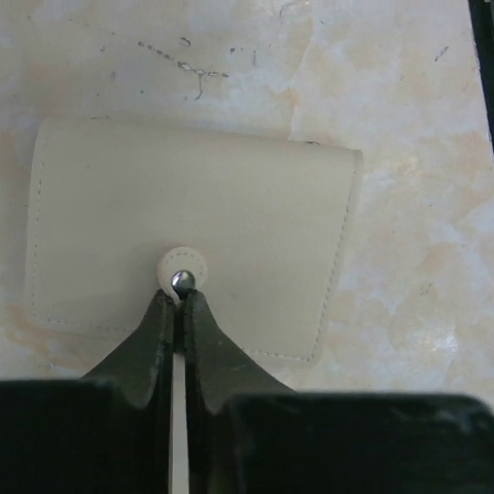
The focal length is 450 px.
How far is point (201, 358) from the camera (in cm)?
9.0
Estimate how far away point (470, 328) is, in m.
0.161
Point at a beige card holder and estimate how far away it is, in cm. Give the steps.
Position in the image: (145, 189)
Endpoints: (28, 214), (338, 259)
Span in the image = sqrt((338 - 28)^2 + (259 - 214)^2) = 313 px
Physical span: about 10.7 cm
Depth = focal length * physical span / span in the image = 450 * 10.7 / 313 = 15.4 cm
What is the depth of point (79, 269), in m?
0.154
